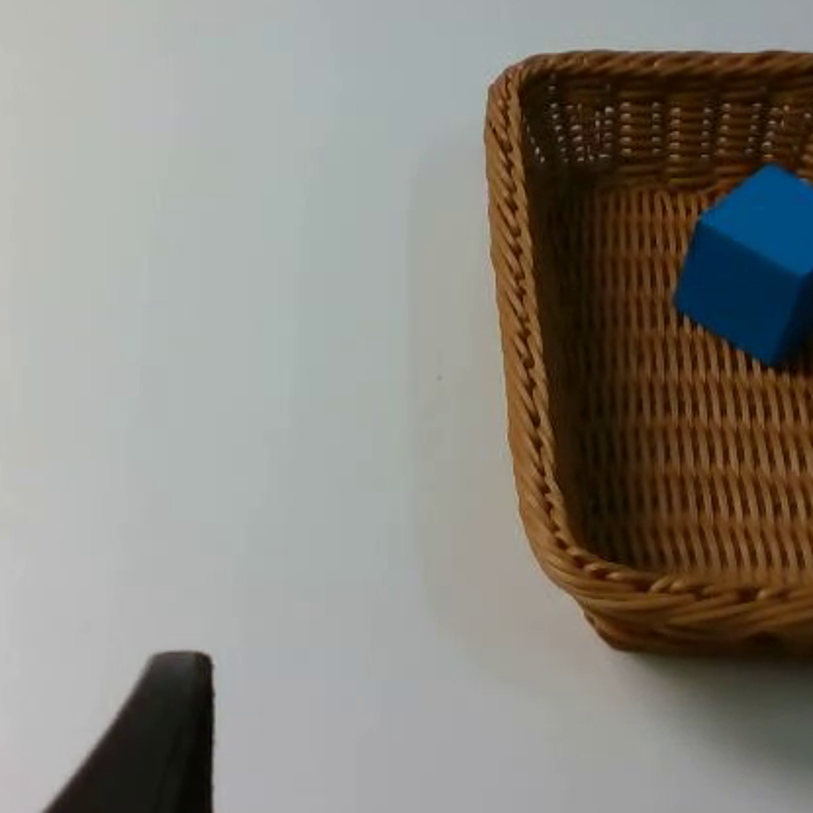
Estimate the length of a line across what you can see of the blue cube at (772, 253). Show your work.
Actual size ≈ 7.1 cm
Endpoints: (727, 340), (810, 184)
Apparent size = √((810 − 727)² + (340 − 184)²) = 177 px
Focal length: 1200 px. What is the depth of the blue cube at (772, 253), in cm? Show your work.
Distance from the camera = focal length × actual size ÷ apparent size = 1200 × 7.1 ÷ 177 = 48.1 cm
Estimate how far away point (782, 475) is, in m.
0.47
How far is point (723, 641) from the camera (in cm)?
42.0
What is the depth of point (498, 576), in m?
0.46
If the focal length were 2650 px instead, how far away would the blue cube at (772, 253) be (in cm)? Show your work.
Distance from the camera = focal length × actual size ÷ apparent size = 2650 × 7.1 ÷ 177 = 106.3 cm
